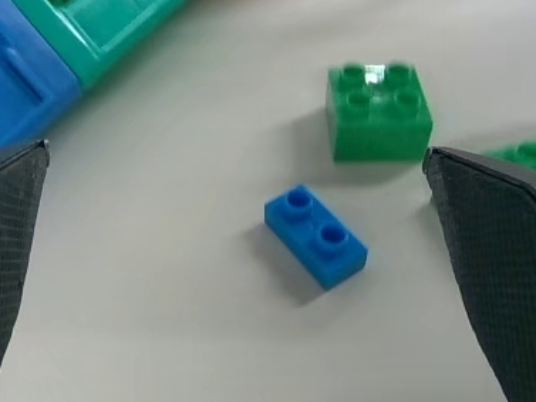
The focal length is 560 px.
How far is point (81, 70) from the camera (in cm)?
20.3
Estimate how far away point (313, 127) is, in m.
0.212
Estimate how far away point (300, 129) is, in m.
0.212
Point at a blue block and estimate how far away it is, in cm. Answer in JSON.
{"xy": [320, 240], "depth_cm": 16.2}
